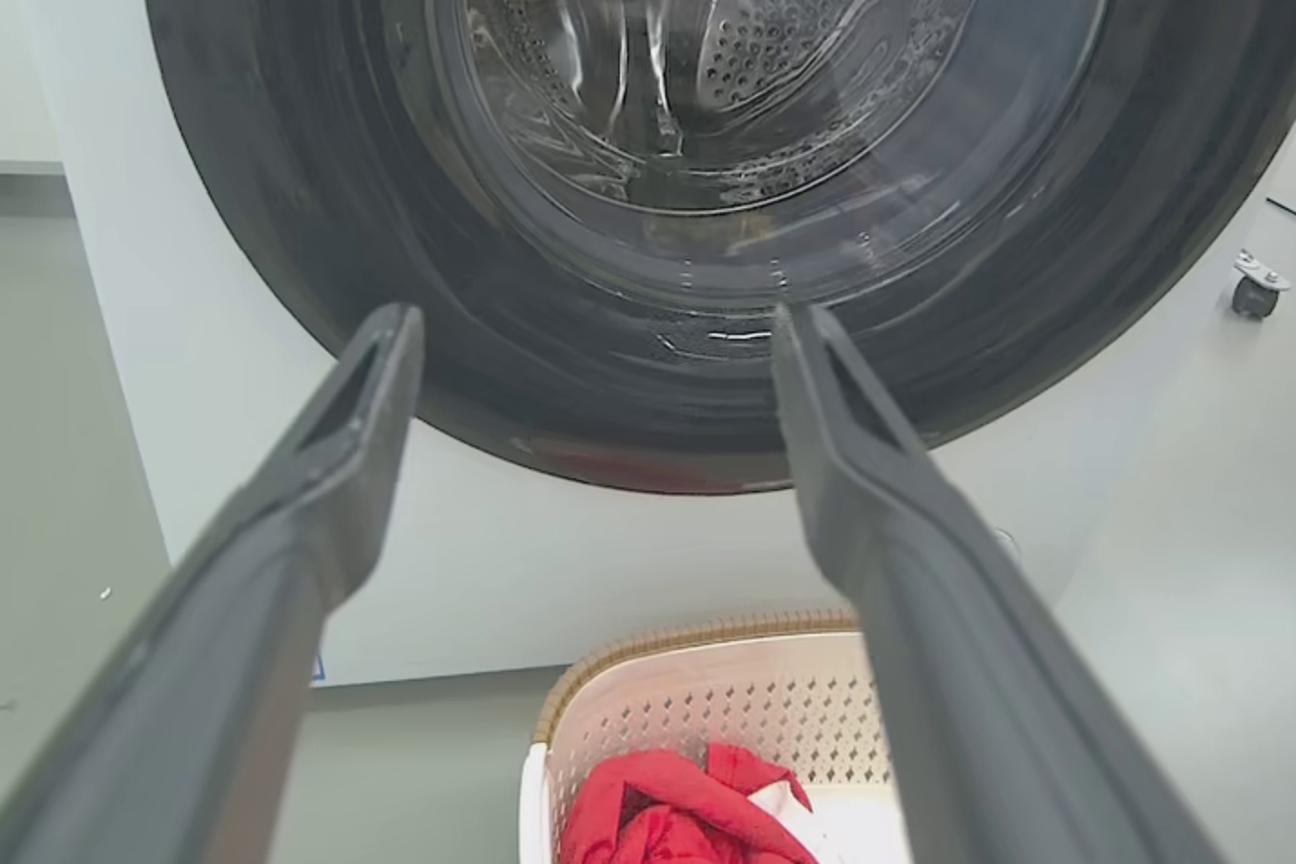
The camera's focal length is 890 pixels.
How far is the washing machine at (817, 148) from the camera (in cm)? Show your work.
True size ≈ 56.2 cm
Endpoints: (64, 148), (1275, 148)
Size in pixels = 1275 − 64 = 1211 px
Depth = focal length × true size / size in pixels = 890 × 56.2 / 1211 = 41.3 cm
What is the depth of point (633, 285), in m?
0.447
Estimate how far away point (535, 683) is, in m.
0.633
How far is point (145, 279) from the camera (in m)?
0.419
